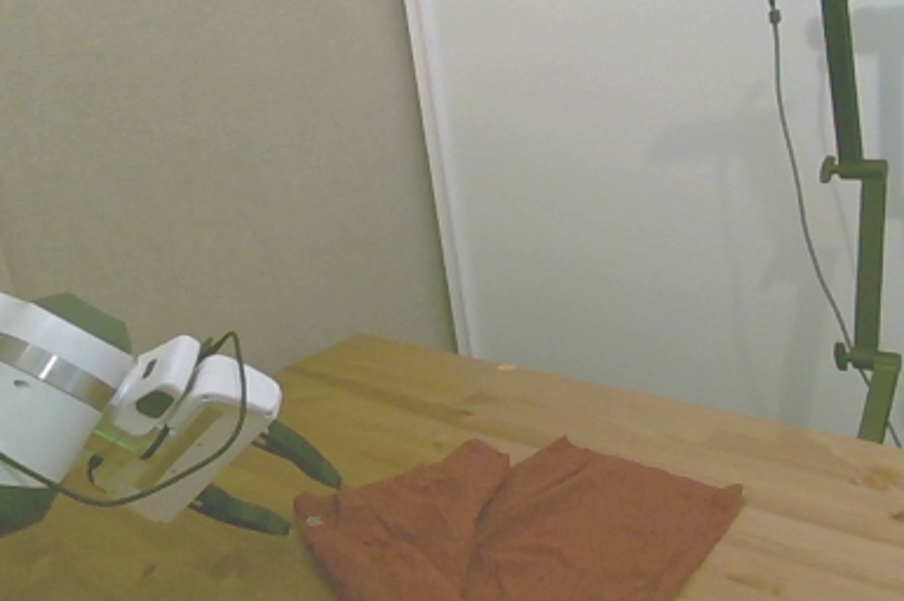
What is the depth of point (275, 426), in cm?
84.0
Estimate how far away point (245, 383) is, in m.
0.794
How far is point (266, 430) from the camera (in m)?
0.822
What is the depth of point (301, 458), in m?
0.843
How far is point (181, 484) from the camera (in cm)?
84.4
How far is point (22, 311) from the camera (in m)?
0.692
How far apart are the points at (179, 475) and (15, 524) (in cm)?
19.1
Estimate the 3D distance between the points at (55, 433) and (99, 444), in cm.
11.6
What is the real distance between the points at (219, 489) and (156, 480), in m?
0.063
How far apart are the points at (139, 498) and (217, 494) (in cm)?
6.9
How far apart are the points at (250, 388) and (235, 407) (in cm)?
2.0
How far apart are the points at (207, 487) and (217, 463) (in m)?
0.056
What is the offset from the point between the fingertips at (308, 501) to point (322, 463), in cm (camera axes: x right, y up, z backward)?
1.8, 4.3, 2.5
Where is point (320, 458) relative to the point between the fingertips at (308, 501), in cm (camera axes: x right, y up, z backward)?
1.6, 4.7, 2.4
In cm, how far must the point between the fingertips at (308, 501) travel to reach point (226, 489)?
7.9
